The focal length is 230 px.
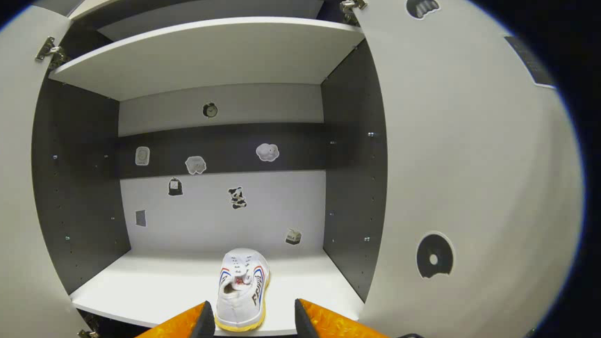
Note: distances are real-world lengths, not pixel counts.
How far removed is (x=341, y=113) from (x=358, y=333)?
0.389 metres

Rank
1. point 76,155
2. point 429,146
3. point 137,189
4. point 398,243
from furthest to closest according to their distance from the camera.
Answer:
point 137,189 → point 76,155 → point 398,243 → point 429,146

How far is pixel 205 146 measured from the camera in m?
0.460

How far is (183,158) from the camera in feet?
1.470

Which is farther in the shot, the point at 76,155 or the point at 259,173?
the point at 259,173

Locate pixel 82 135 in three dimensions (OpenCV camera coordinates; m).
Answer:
(-0.416, -0.101, 0.274)

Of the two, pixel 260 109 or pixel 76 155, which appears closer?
pixel 76 155

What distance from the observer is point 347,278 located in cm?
36.2

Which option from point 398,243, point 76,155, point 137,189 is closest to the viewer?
point 398,243

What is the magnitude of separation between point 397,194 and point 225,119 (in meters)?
0.400

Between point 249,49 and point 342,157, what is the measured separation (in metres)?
0.273

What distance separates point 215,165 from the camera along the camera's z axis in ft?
1.529

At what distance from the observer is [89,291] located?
0.197 m

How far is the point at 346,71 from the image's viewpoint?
14.08 inches

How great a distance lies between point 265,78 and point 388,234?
425 millimetres

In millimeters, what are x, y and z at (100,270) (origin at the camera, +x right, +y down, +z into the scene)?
(-411, 233, 273)

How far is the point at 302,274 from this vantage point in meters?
0.394

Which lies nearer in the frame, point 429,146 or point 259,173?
point 429,146

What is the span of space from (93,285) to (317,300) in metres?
0.430

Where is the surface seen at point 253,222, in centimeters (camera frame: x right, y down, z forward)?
(-10.5, 14.1, 48.9)

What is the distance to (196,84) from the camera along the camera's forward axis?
0.433 metres

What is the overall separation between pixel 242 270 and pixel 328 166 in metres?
0.310

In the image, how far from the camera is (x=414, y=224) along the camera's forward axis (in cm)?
18.3
